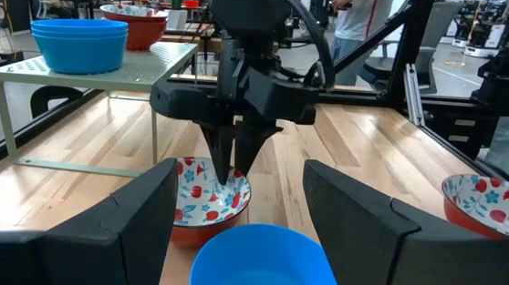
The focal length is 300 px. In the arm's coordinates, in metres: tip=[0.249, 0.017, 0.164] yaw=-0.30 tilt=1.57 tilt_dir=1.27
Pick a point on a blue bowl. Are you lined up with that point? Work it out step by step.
Blue bowl: pixel (76, 55)
Going straight down, the gripper lands: below the image
Gap right in the image ≈ -0.188 m
Gap up in the image ≈ 0.269 m
Image right, in the arm's axes = (cos(yaw), sin(yaw)) = (cos(-0.30), sin(-0.30)) = (0.955, -0.296)
Image up, in the arm's axes = (-sin(yaw), cos(yaw)) = (0.296, 0.955)
Move = gap right · image right + gap up · image up = -0.188 · (0.955, -0.296) + 0.269 · (0.296, 0.955) = (-0.100, 0.313) m
New position = tip + move = (0.249, 0.017) + (-0.100, 0.313) = (0.149, 0.330) m
Length of the move = √((-0.100)² + 0.313²) = 0.329 m
Lined up (within 0.02 m)? 0.329 ≥ 0.02, so no
